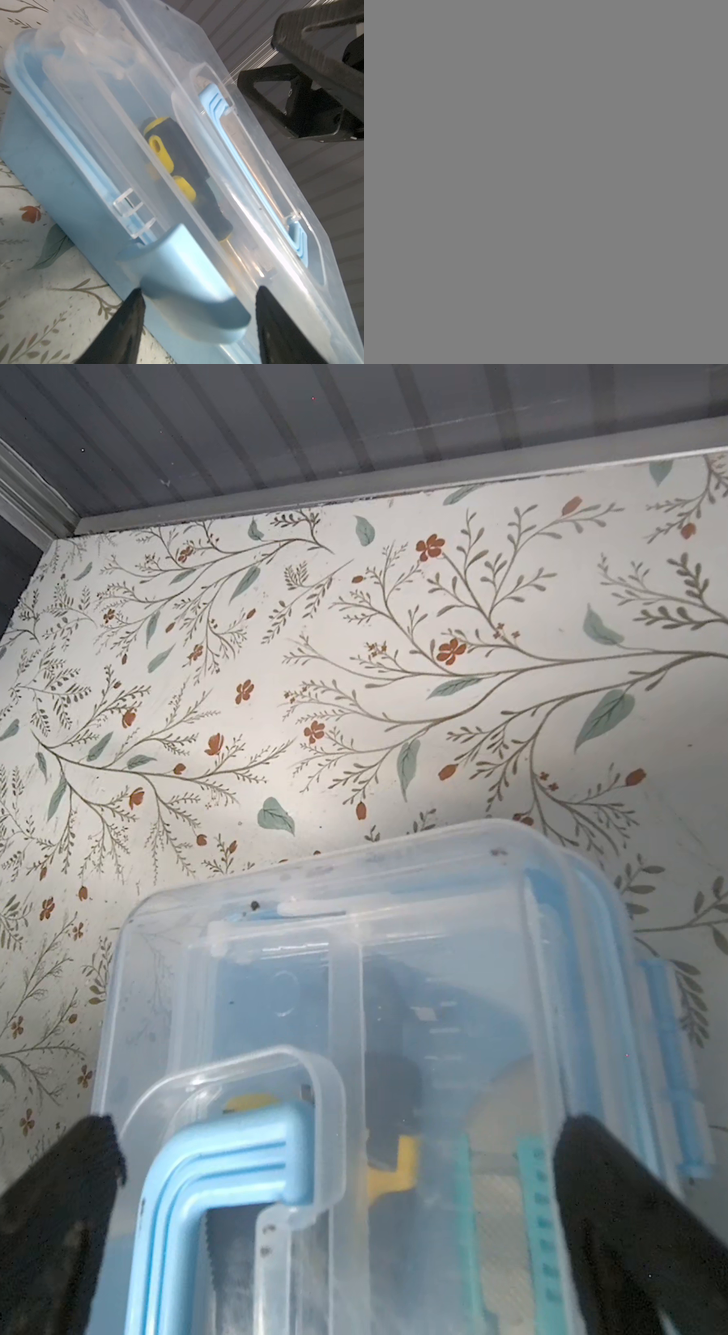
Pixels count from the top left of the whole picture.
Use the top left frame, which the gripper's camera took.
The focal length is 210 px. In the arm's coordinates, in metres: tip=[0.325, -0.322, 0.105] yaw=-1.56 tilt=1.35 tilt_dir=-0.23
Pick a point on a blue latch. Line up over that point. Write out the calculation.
Blue latch: at (184, 276)
Where the gripper would land: (197, 300)
Gap right in the picture ≈ -0.020 m
Gap up in the picture ≈ 0.001 m
Picture right, in the arm's axes = (cos(yaw), sin(yaw)) = (cos(-1.56), sin(-1.56)) = (0.011, -1.000)
Picture up, in the arm's axes = (-sin(yaw), cos(yaw)) = (1.000, 0.011)
Move = gap right * picture right + gap up * picture up = -0.020 * (0.011, -1.000) + 0.001 * (1.000, 0.011) = (0.001, 0.020) m
Target = tip + move = (0.325, -0.322) + (0.001, 0.020) = (0.326, -0.302) m
Distance to move = sqrt(0.001^2 + 0.020^2) = 0.02002 m
Lined up before the move (within 0.02 m)? 0.02002 >= 0.02, so no
